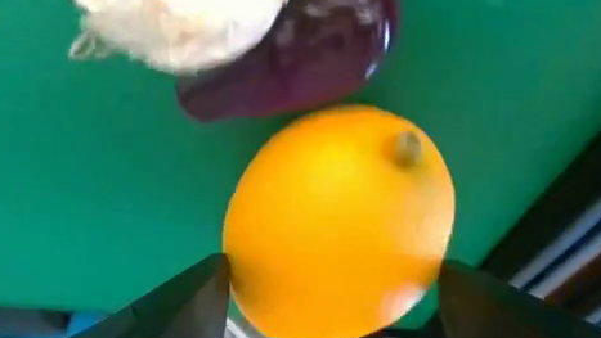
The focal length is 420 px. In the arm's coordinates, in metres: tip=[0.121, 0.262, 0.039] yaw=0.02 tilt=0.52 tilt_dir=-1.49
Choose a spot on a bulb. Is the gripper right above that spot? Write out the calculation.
Bulb: at (175, 12)
Where the gripper would land: (339, 270)
Offset right in the image ≈ -0.029 m
Offset up in the image ≈ 0.066 m
Image right, in the arm's axes = (cos(yaw), sin(yaw)) = (cos(0.02), sin(0.02)) = (1.000, 0.020)
Image up, in the arm's axes = (-sin(yaw), cos(yaw)) = (-0.020, 1.000)
Move = offset right × image right + offset up × image up = -0.029 × (1.000, 0.020) + 0.066 × (-0.020, 1.000) = (-0.030, 0.065) m
Goal = tip + move = (0.121, 0.262) + (-0.030, 0.065) = (0.091, 0.327) m
Distance to move = √((-0.030)² + 0.065²) = 0.072 m
Lined up (within 0.02 m)? 0.072 ≥ 0.02, so no
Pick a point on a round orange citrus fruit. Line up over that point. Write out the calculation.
Round orange citrus fruit: at (339, 225)
Where the gripper would land: (339, 270)
Offset right in the image ≈ -0.002 m
Offset up in the image ≈ 0.022 m
Image right, in the arm's axes = (cos(yaw), sin(yaw)) = (cos(0.02), sin(0.02)) = (1.000, 0.020)
Image up, in the arm's axes = (-sin(yaw), cos(yaw)) = (-0.020, 1.000)
Move = offset right × image right + offset up × image up = -0.002 × (1.000, 0.020) + 0.022 × (-0.020, 1.000) = (-0.002, 0.022) m
Goal = tip + move = (0.121, 0.262) + (-0.002, 0.022) = (0.119, 0.284) m
Distance to move = √((-0.002)² + 0.022²) = 0.022 m
Lined up before the move (within 0.02 m)? 0.022 ≥ 0.02, so no
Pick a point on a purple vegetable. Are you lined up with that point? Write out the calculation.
Purple vegetable: at (291, 57)
Where the gripper would land: (339, 270)
Offset right in the image ≈ -0.012 m
Offset up in the image ≈ 0.051 m
Image right, in the arm's axes = (cos(yaw), sin(yaw)) = (cos(0.02), sin(0.02)) = (1.000, 0.020)
Image up, in the arm's axes = (-sin(yaw), cos(yaw)) = (-0.020, 1.000)
Move = offset right × image right + offset up × image up = -0.012 × (1.000, 0.020) + 0.051 × (-0.020, 1.000) = (-0.013, 0.051) m
Goal = tip + move = (0.121, 0.262) + (-0.013, 0.051) = (0.108, 0.313) m
Distance to move = √((-0.013)² + 0.051²) = 0.053 m
Lined up (within 0.02 m)? 0.053 ≥ 0.02, so no
